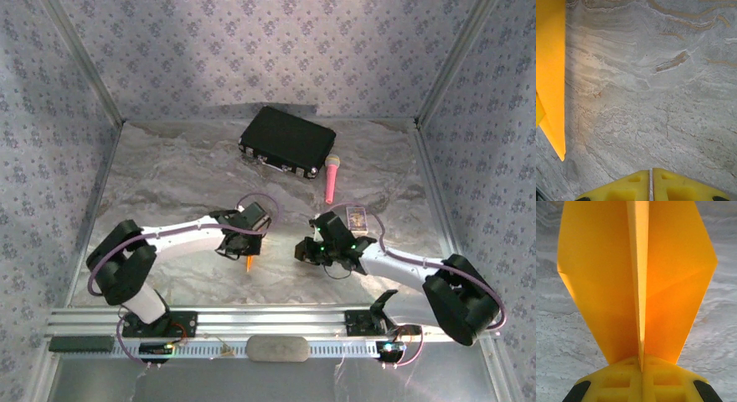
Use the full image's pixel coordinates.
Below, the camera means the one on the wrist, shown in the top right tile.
Input: How do I reposition the tool tip sideways and up or down so it's aimed at the plane at (544, 62)?
Output: To center the plane at (544, 62) on the tool axis, the gripper moves 97mm left and 40mm up.
Input: How far forward until the jaws are level with the plane at (544, 62)?
Output: The forward offset of the plane at (544, 62) from the gripper's fingertips along the tool axis is 98mm.
